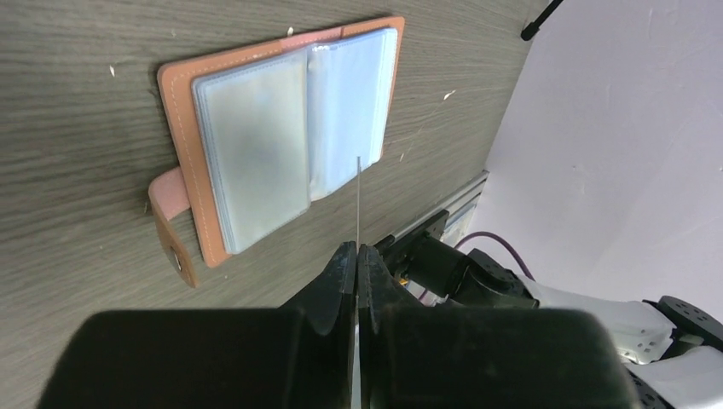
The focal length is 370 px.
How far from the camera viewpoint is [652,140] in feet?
1.798

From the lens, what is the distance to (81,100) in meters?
0.115

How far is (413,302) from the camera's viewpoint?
0.274 ft

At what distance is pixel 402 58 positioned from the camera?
265mm

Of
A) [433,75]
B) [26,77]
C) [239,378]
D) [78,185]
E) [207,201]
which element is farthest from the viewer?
[433,75]

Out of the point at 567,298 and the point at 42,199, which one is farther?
the point at 567,298

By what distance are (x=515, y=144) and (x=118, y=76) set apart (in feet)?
2.121

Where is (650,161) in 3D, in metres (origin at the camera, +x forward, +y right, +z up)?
(0.557, 0.443, 0.068)

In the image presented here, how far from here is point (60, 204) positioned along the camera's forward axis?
0.123 metres

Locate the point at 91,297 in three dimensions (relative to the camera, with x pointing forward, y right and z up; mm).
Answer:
(147, -109, -37)

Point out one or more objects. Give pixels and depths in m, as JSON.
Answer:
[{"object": "grey wood-grain worktop", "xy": [78, 247], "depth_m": 0.134}, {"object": "card holder", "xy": [209, 200], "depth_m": 0.169}]

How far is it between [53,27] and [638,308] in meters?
0.580

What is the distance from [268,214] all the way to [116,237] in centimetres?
7.4

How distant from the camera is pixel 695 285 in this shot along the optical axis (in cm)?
57.6

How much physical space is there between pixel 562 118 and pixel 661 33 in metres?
0.161

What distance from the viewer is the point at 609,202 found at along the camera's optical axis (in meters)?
0.605

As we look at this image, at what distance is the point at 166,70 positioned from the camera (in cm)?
13.0

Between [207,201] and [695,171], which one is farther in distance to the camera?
[695,171]
